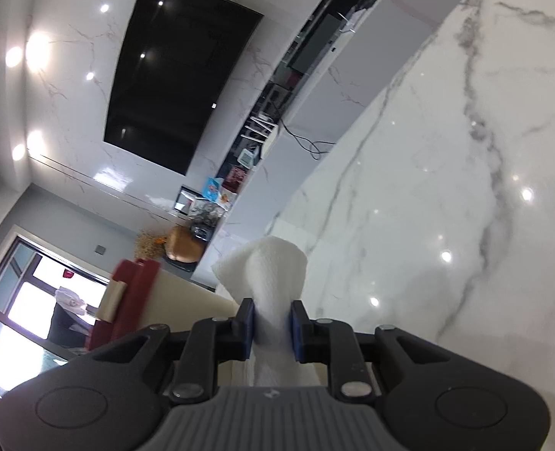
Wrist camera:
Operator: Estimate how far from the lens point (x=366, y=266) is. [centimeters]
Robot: 25.7
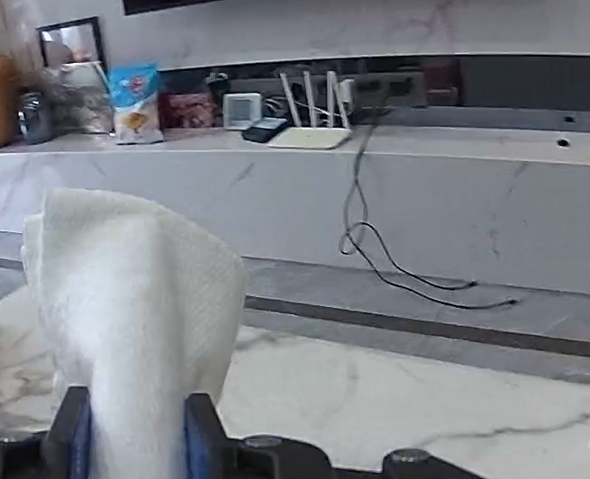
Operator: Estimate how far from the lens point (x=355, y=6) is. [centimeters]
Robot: 173.8
